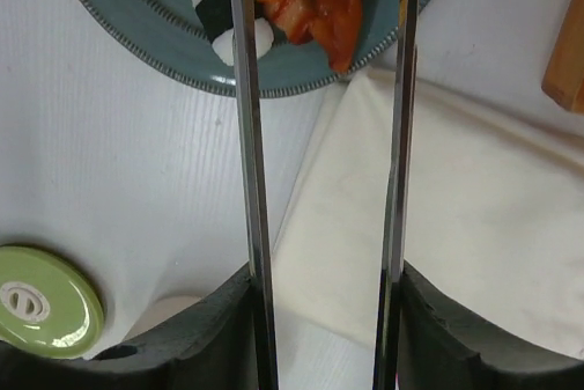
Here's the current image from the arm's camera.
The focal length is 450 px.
Prompt: The cream cloth at (547, 230) doesn't move. Which direction in the frame, up or down, does the lime-green round lid have to travel to reach it?
Response: Up

Prompt: To place the cream cloth at (547, 230) at the lime-green round lid, which direction across the image would it travel, left or right?
Response: Left

Prompt: Will the fingertips go beyond the lime-green round lid if the gripper is pushed forward 65 millimetres? Reply YES or NO.
Response: NO

